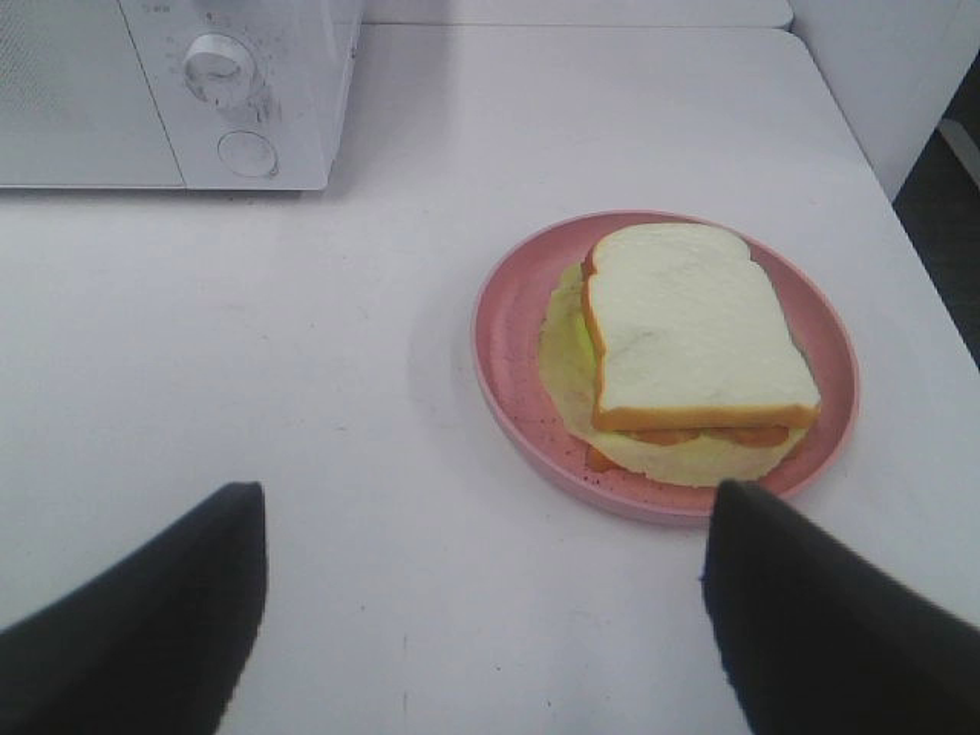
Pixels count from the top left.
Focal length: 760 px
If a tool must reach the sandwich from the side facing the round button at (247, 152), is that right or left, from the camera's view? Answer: left
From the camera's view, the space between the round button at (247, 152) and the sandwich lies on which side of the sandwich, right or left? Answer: left
